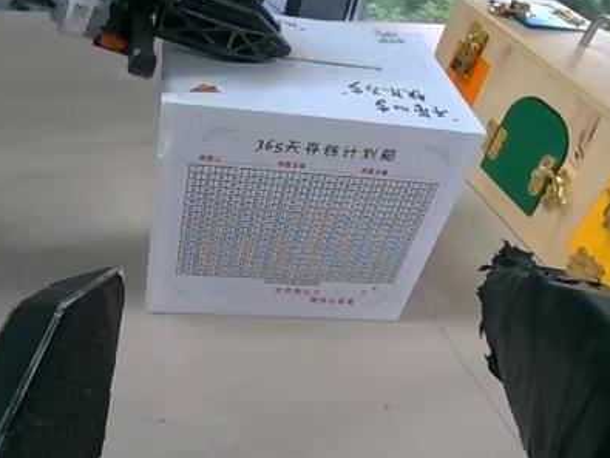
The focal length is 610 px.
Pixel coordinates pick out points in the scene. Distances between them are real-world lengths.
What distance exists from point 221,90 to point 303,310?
146 mm

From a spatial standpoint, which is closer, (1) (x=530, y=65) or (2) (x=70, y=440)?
(2) (x=70, y=440)

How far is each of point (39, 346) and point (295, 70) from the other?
27.5 centimetres

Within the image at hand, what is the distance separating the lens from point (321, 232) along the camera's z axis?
1.097 feet

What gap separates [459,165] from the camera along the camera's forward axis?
1.066 ft

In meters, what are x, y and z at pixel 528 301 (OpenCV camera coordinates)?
(0.032, 0.011, 0.092)

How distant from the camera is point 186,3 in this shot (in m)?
0.28

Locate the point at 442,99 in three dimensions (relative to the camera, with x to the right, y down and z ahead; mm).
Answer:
(73, -69, 335)

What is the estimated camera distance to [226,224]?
1.050 ft

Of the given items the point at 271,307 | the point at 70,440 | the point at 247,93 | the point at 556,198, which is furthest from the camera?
the point at 556,198

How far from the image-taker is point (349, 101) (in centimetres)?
31.0

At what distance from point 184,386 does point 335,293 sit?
10.4 centimetres

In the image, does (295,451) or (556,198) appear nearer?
(295,451)

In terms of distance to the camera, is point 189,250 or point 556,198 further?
point 556,198

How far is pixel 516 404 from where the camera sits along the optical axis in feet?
0.31

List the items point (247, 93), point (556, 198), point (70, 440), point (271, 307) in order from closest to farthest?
1. point (70, 440)
2. point (247, 93)
3. point (271, 307)
4. point (556, 198)

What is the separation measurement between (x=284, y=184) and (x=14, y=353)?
0.25 metres

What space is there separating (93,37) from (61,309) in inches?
9.08

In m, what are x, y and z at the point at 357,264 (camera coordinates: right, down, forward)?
(0.029, 0.021, 0.353)

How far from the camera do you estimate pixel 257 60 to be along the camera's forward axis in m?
0.32

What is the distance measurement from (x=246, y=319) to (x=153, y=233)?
0.09 meters

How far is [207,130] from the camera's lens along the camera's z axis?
0.28 meters

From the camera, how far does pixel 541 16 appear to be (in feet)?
1.73
